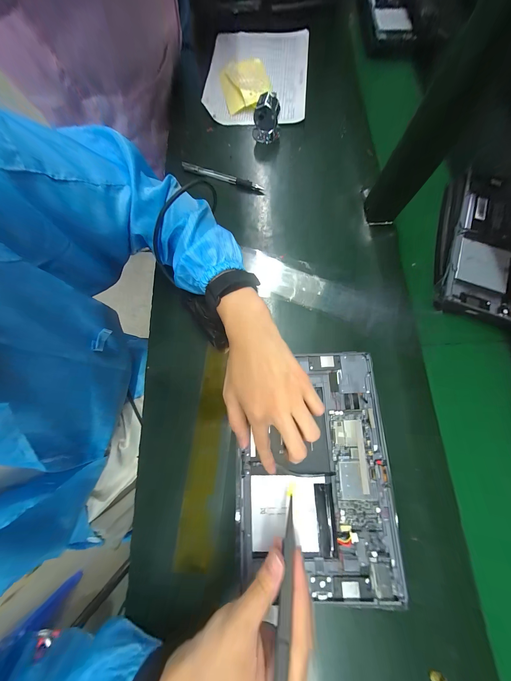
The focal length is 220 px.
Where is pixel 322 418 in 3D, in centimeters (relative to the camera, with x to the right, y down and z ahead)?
(8.1, 9.5, 26.4)

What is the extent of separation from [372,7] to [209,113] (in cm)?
57.2

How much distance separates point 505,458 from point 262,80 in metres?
0.809

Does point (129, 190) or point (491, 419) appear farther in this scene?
point (491, 419)

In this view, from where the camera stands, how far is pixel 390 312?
12.66 inches

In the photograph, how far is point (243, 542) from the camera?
0.234 m

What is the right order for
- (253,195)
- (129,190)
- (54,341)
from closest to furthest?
1. (54,341)
2. (129,190)
3. (253,195)

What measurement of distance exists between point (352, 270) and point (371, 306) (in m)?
0.067

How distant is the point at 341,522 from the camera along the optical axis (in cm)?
23.6

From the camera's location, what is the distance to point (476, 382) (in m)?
0.327

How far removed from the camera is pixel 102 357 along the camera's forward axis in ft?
0.912

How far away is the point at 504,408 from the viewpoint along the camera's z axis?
320 mm

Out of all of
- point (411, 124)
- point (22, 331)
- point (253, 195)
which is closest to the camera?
point (22, 331)

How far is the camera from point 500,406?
0.321 metres

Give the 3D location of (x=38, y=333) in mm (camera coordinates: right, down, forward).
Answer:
(-196, -6, 195)

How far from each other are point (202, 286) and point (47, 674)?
0.421 m

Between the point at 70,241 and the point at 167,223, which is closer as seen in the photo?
the point at 70,241

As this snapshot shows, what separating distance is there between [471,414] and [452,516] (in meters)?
0.163

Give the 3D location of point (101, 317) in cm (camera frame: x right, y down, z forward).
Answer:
(-18.6, -2.7, 26.2)

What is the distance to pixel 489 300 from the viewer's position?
30.8 centimetres

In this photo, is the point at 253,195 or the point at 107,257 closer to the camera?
the point at 107,257

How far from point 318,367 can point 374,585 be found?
225 millimetres

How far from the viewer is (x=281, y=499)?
0.795 feet
